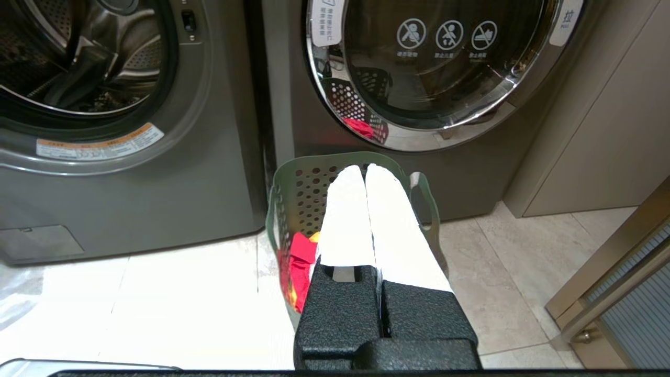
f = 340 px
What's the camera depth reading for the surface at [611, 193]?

Roughly 104 cm

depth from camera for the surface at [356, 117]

Roughly 70 cm

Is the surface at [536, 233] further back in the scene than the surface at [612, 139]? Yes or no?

Yes

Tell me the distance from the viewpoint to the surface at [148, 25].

Roughly 96 cm

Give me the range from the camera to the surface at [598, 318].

Roughly 63 cm

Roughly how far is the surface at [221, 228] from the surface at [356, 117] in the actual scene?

Roughly 47 cm

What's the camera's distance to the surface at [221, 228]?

Roughly 89 cm

